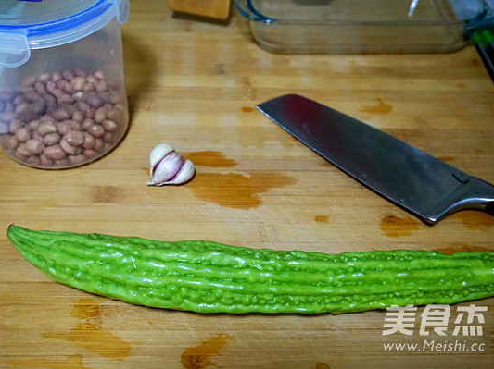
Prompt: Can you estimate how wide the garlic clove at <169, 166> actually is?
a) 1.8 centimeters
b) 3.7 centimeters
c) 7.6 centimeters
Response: b

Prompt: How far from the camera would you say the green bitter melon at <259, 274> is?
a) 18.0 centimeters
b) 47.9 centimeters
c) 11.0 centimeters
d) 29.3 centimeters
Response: b

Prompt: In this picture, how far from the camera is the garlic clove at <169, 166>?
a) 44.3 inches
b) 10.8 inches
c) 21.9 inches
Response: c

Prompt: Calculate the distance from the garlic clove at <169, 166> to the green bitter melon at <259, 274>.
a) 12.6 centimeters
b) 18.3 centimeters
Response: a

